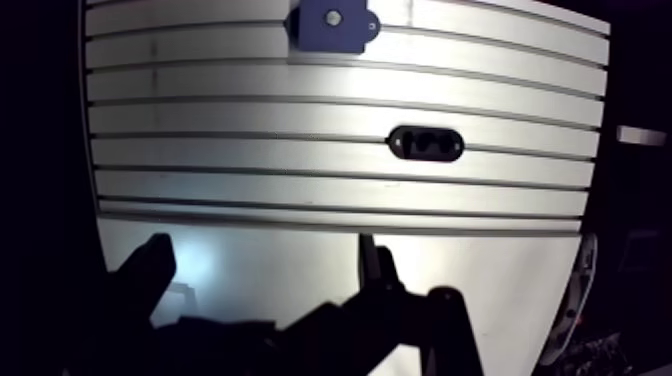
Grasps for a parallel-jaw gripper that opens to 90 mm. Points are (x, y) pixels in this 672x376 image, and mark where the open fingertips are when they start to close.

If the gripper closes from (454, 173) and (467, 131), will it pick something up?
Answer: No

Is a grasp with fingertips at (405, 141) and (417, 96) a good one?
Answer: No

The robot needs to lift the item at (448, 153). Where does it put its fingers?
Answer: [[425, 166], [426, 125]]

